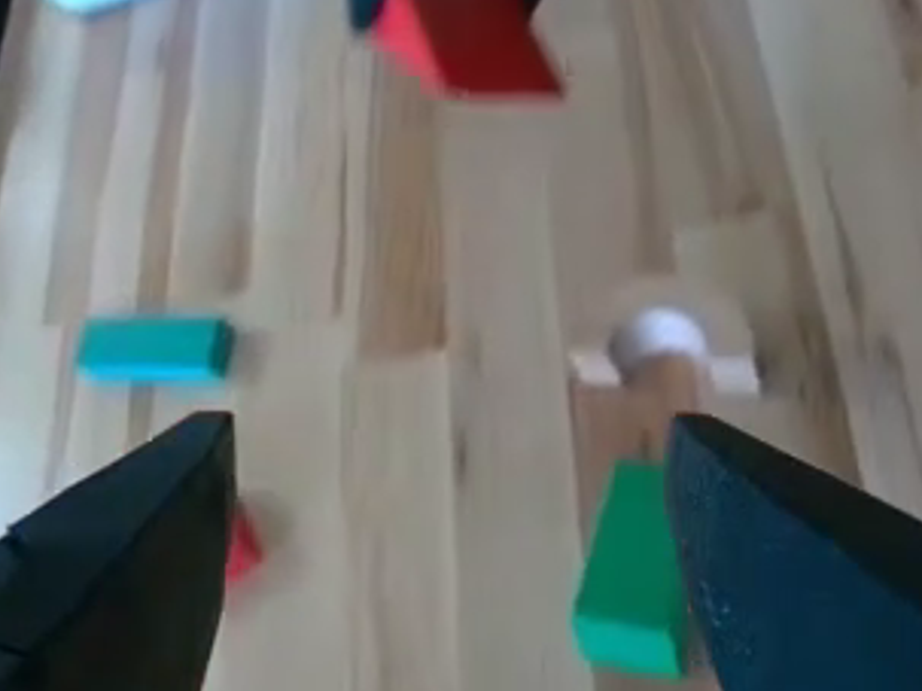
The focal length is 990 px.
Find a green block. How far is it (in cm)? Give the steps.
Location: (631, 607)
Endpoints: (631, 464), (631, 671)
Span in the image = 671 - 464 = 207 px
Actual span ≈ 6.5 cm
Depth = focal length × actual span / span in the image = 990 × 6.5 / 207 = 31.1 cm
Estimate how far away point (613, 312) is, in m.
0.328
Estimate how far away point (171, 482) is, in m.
0.084
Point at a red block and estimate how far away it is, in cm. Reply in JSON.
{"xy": [454, 28], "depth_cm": 21.8}
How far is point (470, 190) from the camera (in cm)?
41.0
